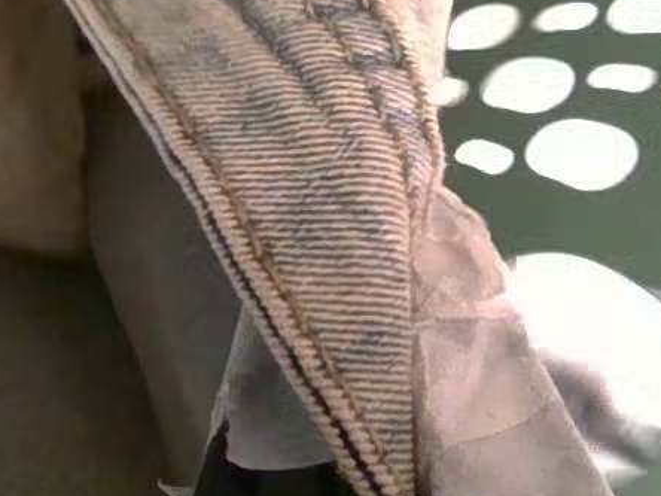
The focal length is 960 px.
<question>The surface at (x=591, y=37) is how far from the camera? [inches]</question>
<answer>Roughly 10.4 in</answer>
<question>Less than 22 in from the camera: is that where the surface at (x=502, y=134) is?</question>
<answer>Yep</answer>
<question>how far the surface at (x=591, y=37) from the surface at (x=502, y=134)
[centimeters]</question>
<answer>Roughly 3.5 cm</answer>
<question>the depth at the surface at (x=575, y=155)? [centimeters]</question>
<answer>Roughly 24.9 cm</answer>
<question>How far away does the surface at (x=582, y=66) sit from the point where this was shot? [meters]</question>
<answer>Roughly 0.261 m</answer>
